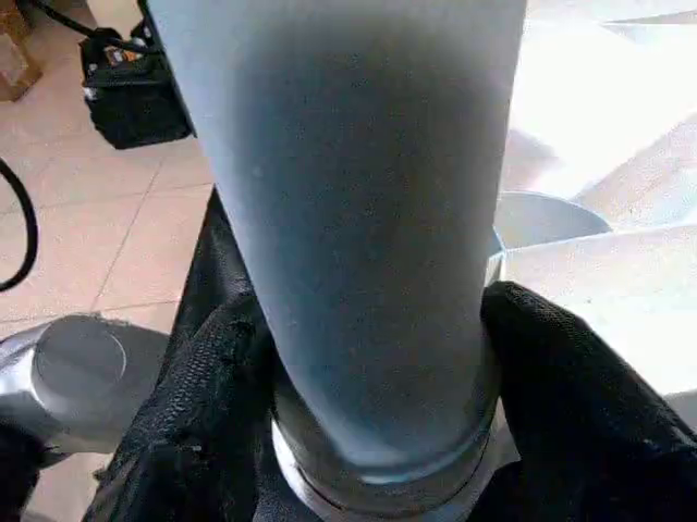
If I'm looking through this camera, how far away is the point at <419, 498>? 8.9 centimeters
How far off is the point at <351, 482> from the point at <449, 415>? 2.5 centimeters
Depth of the point at <449, 415> from the viewer? 8.4 centimeters
